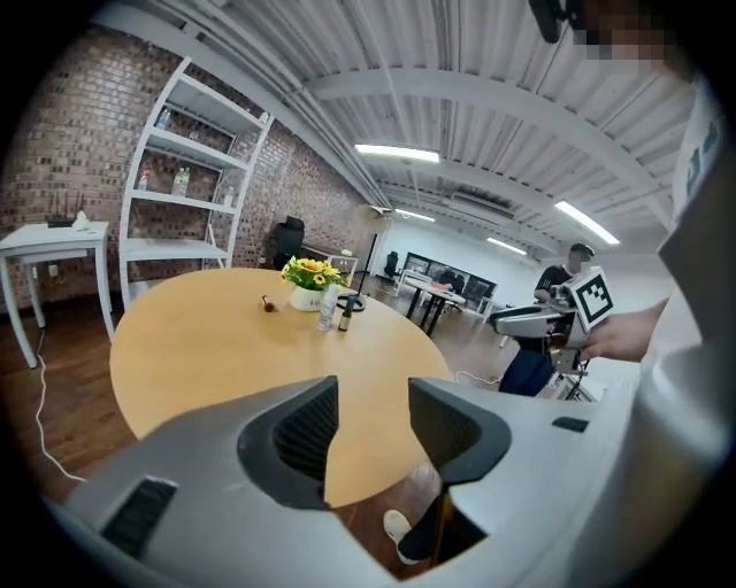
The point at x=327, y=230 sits 3.72 meters from the camera.
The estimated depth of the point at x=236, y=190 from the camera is 1.65 meters.
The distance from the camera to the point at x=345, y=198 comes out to 3.88 meters.
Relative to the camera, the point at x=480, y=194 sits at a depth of 3.20 meters.
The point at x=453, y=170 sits 2.50 meters from the camera.
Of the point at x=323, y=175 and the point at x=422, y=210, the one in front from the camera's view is the point at x=323, y=175.
